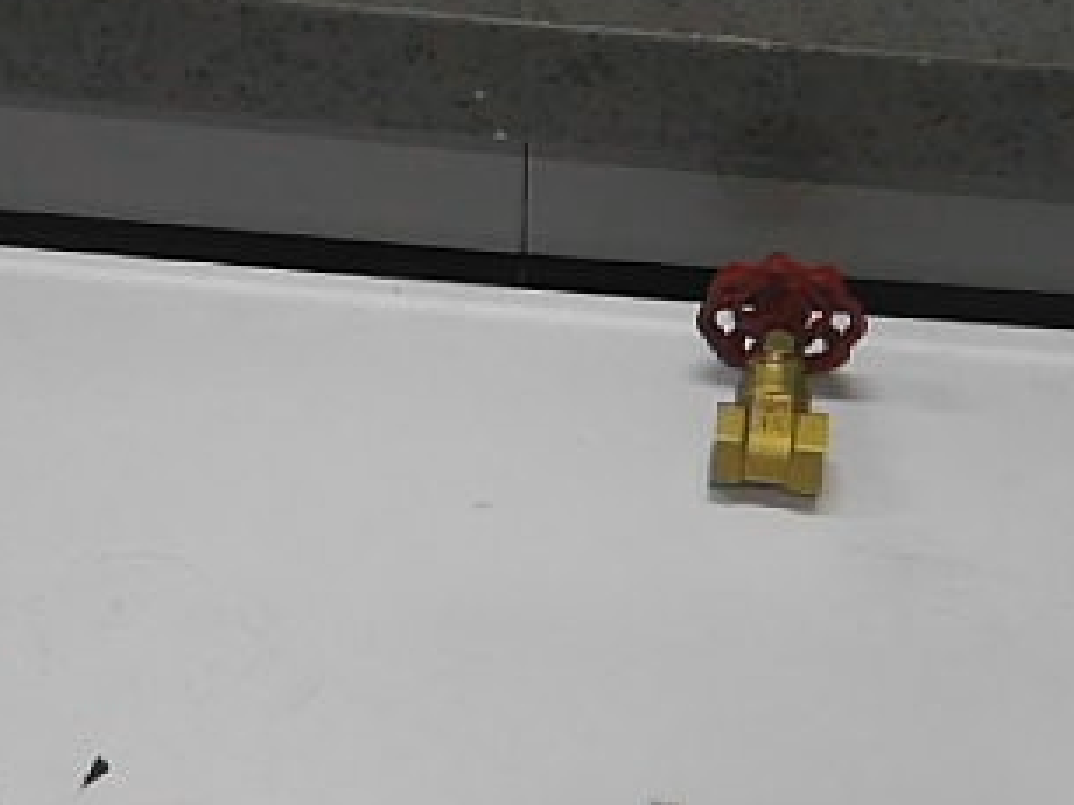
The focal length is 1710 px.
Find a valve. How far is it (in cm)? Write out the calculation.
Pixel: (785, 323)
Edges: (735, 483), (798, 264)
Size in the image = √((798 − 735)² + (483 − 264)²) = 228 px
Actual size ≈ 7.1 cm
Distance = focal length × actual size / size in the image = 1710 × 7.1 / 228 = 53.2 cm
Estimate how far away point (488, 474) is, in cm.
51.8
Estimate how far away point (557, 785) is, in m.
0.428
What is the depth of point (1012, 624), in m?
0.481
